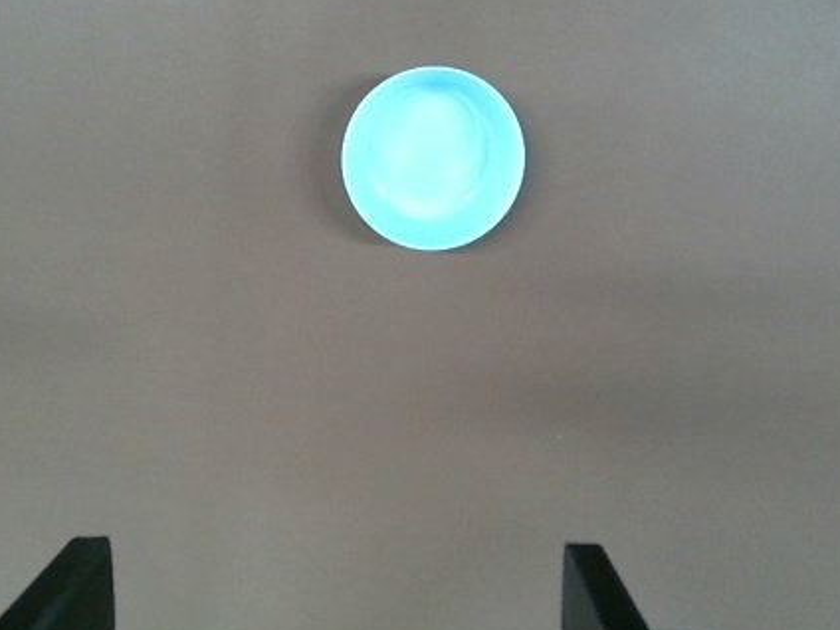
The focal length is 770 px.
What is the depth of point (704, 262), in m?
0.567
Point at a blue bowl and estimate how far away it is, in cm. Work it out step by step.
Location: (432, 147)
Endpoints: (404, 246), (462, 71)
Apparent span = sqrt((462 - 404)^2 + (246 - 71)^2) = 184 px
Real span: about 12.1 cm
Distance = focal length * real span / apparent span = 770 * 12.1 / 184 = 50.6 cm
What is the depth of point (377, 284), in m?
0.563
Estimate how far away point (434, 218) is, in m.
0.540
